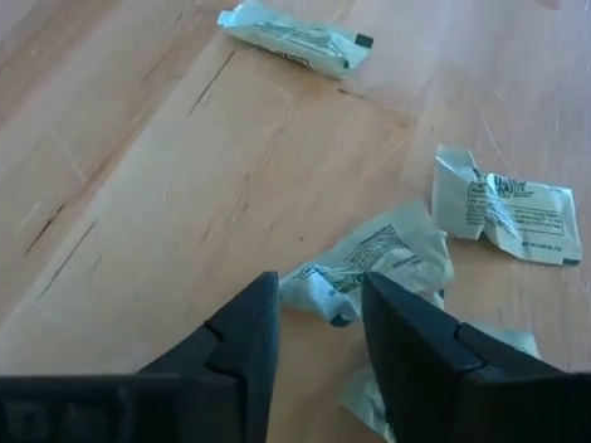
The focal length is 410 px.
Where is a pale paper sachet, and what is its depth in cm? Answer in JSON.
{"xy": [521, 212], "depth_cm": 13.7}
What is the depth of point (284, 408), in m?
0.111
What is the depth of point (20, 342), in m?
0.114
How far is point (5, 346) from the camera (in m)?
0.114
